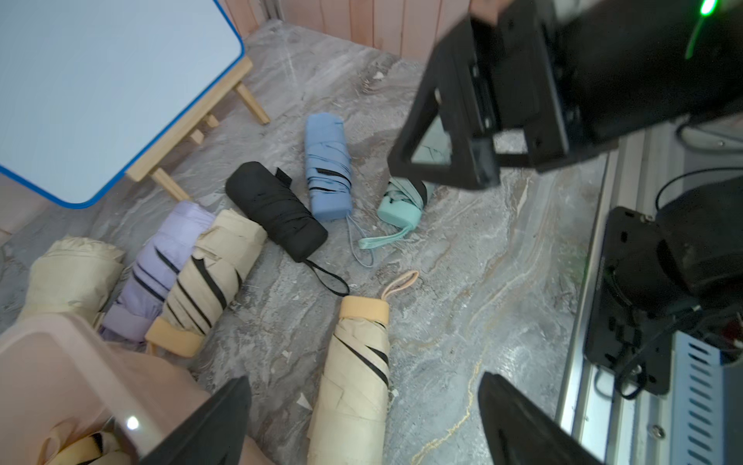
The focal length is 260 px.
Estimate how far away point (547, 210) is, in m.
0.348
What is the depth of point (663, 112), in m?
0.099
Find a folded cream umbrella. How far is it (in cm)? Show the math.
Location: (357, 342)
Endpoints: (326, 360), (389, 373)
Apparent size = sqrt((389 - 326)^2 + (373 - 360)^2) = 64 px
Real size: about 6.0 cm
Depth = focal length * real size / apparent size = 260 * 6.0 / 64 = 24.4 cm
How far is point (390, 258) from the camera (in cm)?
32.6
